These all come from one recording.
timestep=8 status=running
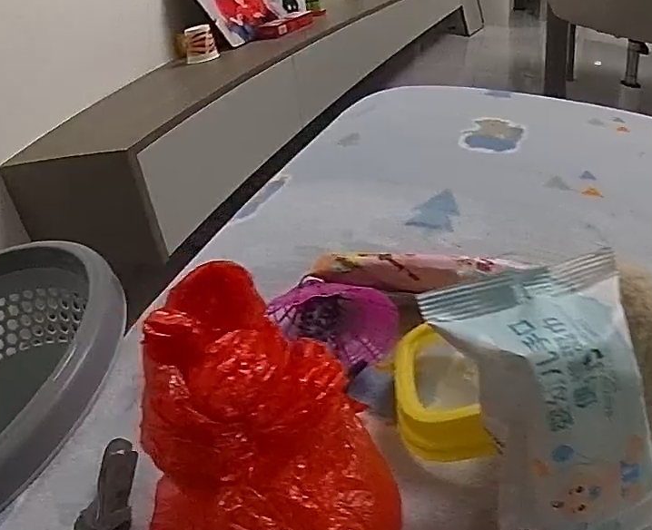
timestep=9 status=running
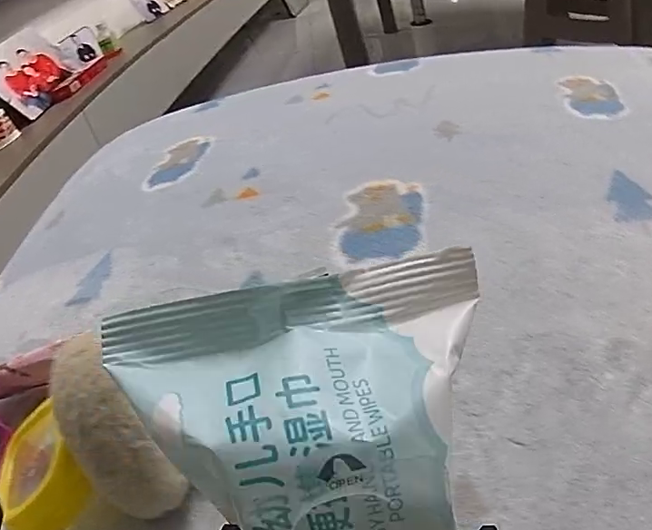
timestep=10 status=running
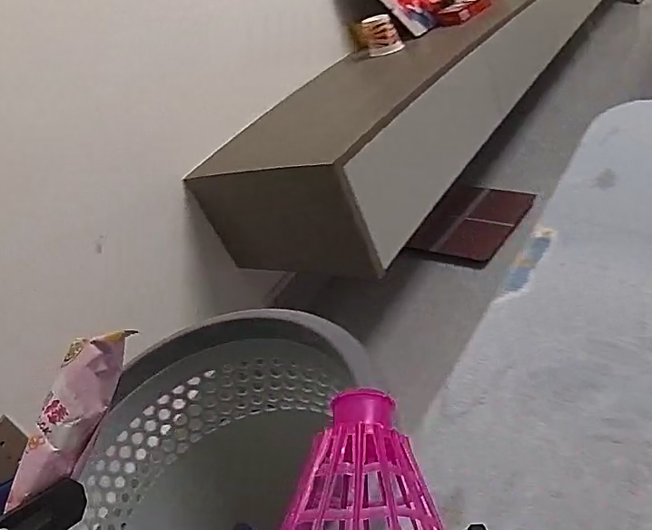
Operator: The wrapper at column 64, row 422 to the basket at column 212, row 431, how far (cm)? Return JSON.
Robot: {"value_cm": 25.7}
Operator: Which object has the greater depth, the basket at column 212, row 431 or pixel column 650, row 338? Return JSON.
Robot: {"value": "basket at column 212, row 431"}
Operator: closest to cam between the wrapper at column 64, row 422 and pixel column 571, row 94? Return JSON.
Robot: {"value": "wrapper at column 64, row 422"}
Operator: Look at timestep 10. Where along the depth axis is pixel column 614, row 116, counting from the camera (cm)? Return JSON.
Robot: {"value_cm": 48.3}
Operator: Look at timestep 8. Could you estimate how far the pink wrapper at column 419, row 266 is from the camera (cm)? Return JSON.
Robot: {"value_cm": 27.2}
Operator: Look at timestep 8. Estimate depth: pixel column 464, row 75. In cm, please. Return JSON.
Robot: {"value_cm": 228.9}
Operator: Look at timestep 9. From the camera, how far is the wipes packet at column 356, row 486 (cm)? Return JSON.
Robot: {"value_cm": 8.4}
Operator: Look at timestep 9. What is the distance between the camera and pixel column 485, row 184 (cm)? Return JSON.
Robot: {"value_cm": 33.6}
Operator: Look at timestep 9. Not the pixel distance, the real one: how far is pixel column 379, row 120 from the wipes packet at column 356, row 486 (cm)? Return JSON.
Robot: {"value_cm": 39.3}
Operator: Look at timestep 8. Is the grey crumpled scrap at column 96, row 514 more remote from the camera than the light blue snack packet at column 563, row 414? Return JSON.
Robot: {"value": true}
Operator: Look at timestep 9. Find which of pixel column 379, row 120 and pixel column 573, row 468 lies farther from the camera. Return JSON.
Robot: {"value": "pixel column 379, row 120"}
